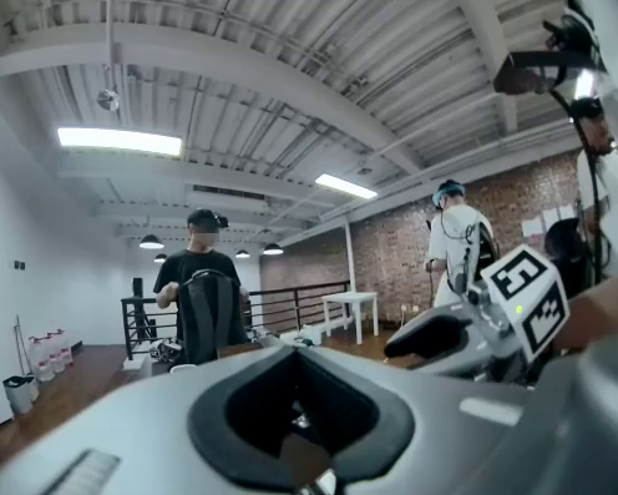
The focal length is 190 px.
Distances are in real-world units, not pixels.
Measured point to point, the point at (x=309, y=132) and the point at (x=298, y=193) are 1.3 m apart.
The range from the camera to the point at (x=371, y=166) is 3.1 m.
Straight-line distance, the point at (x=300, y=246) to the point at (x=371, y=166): 2.8 m.
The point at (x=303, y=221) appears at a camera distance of 5.0 m.
